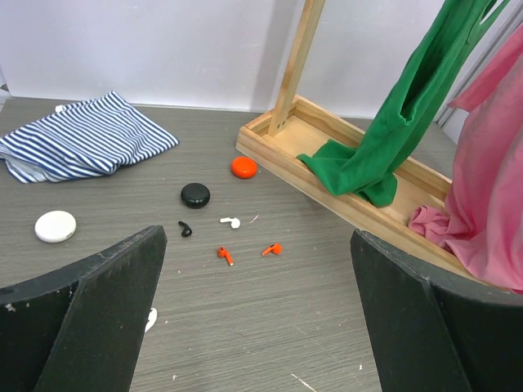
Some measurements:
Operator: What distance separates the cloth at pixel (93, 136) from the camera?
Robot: Approx. 55.7 cm
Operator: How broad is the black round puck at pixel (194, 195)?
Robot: Approx. 4.7 cm
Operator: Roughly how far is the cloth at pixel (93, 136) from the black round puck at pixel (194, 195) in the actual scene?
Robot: Approx. 21.3 cm
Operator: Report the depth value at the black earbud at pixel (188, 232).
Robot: Approx. 49.2 cm
